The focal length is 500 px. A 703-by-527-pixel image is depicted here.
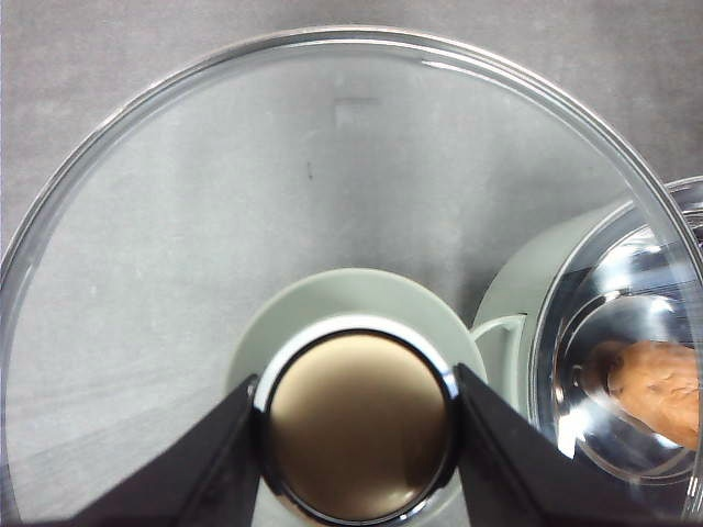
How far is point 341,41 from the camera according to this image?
0.168 meters

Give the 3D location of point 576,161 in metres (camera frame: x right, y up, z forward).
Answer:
(0.178, 0.085, 0.423)

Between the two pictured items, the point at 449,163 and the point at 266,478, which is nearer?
the point at 266,478

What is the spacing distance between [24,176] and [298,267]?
0.761ft

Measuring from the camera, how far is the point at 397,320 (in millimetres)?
110

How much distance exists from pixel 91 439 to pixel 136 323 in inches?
3.56

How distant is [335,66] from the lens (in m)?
0.427

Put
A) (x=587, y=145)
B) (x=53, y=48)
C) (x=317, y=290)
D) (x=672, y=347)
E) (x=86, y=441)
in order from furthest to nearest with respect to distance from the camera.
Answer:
(x=53, y=48) > (x=86, y=441) > (x=672, y=347) > (x=587, y=145) > (x=317, y=290)

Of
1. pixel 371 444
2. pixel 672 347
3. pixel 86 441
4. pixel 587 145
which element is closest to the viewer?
pixel 371 444

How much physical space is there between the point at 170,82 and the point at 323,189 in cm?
25.6

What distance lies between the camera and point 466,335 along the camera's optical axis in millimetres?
138

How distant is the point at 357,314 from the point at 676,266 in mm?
125

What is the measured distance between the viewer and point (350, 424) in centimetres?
10.3

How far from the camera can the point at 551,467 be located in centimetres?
8.2

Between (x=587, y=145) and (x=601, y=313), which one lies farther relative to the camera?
(x=601, y=313)

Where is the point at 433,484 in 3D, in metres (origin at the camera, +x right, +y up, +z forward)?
(0.014, -0.045, 0.102)

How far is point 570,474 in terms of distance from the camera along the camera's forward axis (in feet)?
0.262

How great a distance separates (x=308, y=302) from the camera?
12.1cm

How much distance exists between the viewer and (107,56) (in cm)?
42.3

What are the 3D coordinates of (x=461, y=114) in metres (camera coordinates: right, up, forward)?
(0.082, 0.126, 0.427)

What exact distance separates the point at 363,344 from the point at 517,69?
0.115 meters

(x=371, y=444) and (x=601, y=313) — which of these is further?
(x=601, y=313)

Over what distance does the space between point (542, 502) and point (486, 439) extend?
0.067ft
